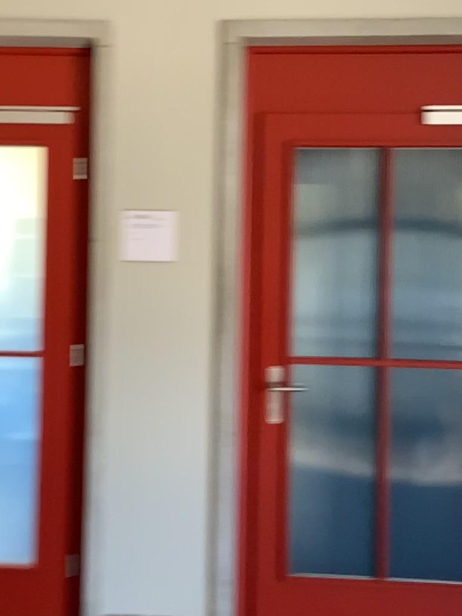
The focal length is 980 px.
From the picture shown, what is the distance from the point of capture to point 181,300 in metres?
3.95

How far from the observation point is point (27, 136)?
4.02m

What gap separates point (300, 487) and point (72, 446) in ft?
3.13

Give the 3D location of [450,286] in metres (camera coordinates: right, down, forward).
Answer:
(0.88, -0.09, 3.91)

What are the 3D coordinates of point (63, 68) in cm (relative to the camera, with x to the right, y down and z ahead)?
(-70, -100, 400)

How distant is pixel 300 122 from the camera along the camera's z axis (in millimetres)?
3938

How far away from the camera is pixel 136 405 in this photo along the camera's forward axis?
13.2ft

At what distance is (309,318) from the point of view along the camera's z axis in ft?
13.1

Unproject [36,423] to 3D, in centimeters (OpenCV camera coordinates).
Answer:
(-81, 48, 408)

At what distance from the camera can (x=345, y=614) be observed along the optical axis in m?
4.00

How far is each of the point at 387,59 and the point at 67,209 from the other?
1.44m

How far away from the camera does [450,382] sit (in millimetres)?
3915

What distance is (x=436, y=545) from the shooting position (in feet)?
13.0

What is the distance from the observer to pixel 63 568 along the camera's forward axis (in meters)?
4.12

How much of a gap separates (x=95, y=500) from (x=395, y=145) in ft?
6.23
